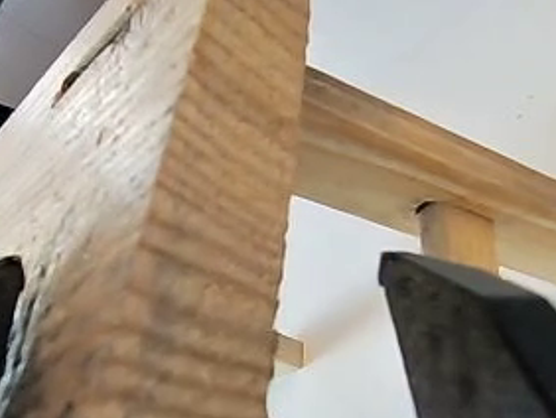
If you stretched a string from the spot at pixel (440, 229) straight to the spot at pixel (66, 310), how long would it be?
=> 124 mm
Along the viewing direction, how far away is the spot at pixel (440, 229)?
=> 180 mm
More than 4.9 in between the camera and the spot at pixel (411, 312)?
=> nope
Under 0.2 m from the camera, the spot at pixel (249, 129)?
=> yep
